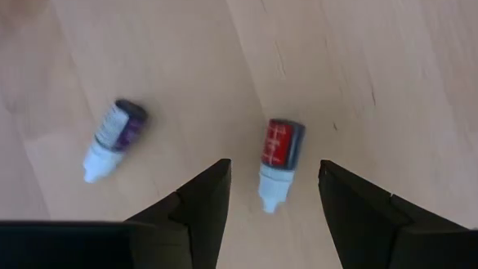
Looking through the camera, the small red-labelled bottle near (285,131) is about 134 mm away.
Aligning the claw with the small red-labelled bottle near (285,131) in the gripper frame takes 8 mm right and 6 mm up.
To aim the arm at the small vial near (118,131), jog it 79 mm left and 5 mm up.
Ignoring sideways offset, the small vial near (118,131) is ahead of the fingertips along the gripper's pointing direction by 33 mm.
